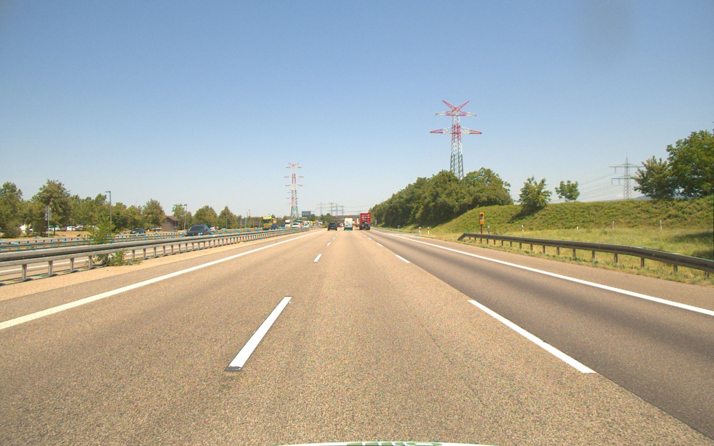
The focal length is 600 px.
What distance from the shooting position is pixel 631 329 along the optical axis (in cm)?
885

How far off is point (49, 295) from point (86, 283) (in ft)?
7.50

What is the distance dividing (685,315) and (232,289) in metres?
9.13

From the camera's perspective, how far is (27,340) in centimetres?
776

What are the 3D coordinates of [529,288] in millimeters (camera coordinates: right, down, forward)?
(3977, 1566, 14326)

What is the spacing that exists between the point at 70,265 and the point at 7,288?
7.75m

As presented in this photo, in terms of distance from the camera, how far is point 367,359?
6.75 metres

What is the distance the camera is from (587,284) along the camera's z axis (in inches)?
600

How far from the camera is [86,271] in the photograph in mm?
18563

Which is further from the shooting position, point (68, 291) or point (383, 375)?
point (68, 291)

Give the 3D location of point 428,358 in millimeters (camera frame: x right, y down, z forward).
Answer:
(757, 1517, 6871)

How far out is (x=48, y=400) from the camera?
5122 mm

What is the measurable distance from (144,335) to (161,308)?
2488mm

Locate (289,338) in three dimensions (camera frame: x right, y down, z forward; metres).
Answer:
(-0.97, 1.51, 7.98)

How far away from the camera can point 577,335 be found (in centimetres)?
822

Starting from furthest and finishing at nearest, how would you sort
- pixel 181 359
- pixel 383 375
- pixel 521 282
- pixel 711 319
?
pixel 521 282, pixel 711 319, pixel 181 359, pixel 383 375

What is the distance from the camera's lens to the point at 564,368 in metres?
6.43

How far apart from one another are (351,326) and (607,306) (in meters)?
5.16

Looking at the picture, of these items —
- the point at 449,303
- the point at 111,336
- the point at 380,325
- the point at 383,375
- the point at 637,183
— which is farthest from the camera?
the point at 637,183

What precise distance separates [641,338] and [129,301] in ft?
28.9

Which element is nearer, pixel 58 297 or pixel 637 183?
pixel 58 297

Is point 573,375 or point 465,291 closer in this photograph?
point 573,375

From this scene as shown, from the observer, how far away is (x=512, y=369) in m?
6.39
